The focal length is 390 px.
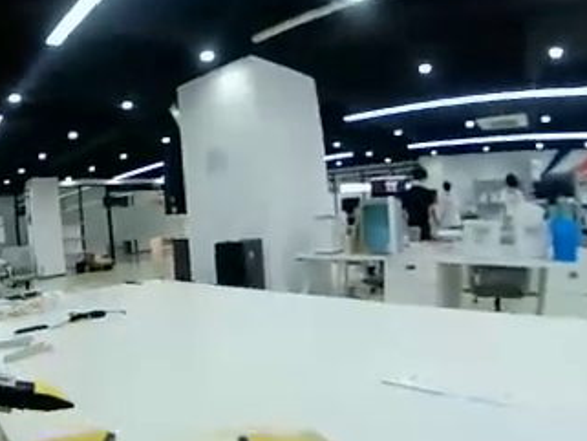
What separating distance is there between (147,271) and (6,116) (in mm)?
2586

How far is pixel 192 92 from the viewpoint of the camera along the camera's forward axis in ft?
11.963

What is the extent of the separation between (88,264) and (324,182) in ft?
10.180

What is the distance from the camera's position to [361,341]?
3.049 feet

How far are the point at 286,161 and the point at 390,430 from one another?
3.115 m

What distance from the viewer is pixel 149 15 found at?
258.9 cm

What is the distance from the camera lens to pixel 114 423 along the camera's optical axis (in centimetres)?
50.4

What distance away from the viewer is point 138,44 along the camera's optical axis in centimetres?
294.5

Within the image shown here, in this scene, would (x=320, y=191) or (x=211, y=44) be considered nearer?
(x=211, y=44)

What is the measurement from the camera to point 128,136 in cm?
469.2

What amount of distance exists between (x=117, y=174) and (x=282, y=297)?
405.0cm

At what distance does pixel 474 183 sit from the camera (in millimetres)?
5977

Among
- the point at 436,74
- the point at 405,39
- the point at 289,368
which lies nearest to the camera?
the point at 289,368

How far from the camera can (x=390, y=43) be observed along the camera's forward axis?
355.6 centimetres

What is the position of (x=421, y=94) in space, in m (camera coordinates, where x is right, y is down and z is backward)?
(1.821, -1.694, -4.856)

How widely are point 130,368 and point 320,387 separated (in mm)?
419

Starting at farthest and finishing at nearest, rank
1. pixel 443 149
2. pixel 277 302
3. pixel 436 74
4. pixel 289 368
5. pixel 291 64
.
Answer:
pixel 443 149 > pixel 436 74 > pixel 291 64 > pixel 277 302 > pixel 289 368

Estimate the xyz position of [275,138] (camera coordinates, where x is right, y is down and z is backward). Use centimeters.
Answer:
(-14.1, -73.4, -341.1)

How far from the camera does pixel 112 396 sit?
1.973 feet

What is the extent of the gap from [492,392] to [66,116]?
15.469 ft

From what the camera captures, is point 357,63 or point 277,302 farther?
point 357,63

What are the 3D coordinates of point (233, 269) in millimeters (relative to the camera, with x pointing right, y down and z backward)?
(-498, 409, -3141)

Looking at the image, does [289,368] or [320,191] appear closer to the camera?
[289,368]
